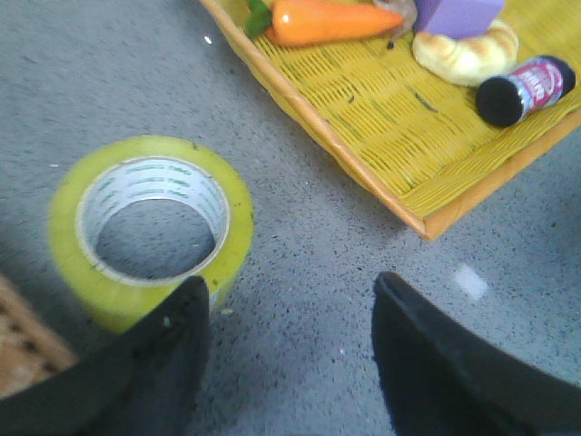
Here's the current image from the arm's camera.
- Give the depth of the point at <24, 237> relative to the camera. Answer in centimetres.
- 27.9 centimeters.
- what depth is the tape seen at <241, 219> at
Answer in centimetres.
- 27.2 centimeters.
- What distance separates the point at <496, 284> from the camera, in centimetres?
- 35.2 centimeters.
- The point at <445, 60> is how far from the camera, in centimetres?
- 43.2 centimeters.
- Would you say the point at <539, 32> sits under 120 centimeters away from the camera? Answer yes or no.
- Yes.
